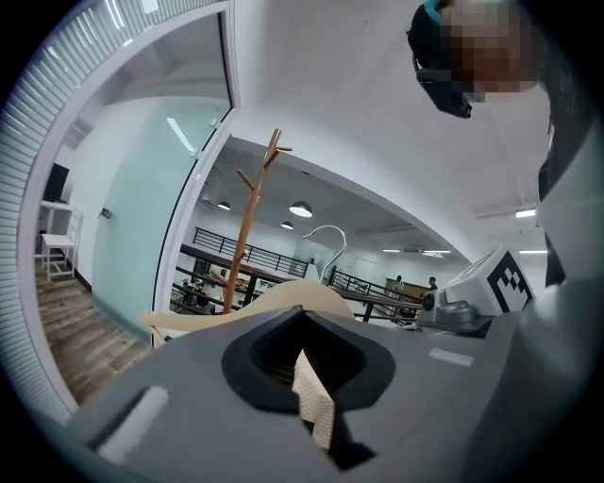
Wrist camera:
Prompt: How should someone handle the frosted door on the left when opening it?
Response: Use the handle and move it gently, since it looks like glass.

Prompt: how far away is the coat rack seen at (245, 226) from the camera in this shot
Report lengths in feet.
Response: 1.8 ft

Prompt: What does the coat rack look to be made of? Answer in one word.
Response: Wood

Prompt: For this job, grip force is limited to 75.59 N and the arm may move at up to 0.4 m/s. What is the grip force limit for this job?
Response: The grip force limit is 75.59 N.

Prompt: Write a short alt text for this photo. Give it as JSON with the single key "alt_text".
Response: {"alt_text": "Fisheye view over a grey gripper in a bright office, with a brown coat rack, a frosted door and a person wearing headgear."}

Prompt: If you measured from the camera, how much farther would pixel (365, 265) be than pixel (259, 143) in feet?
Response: 21.2 ft

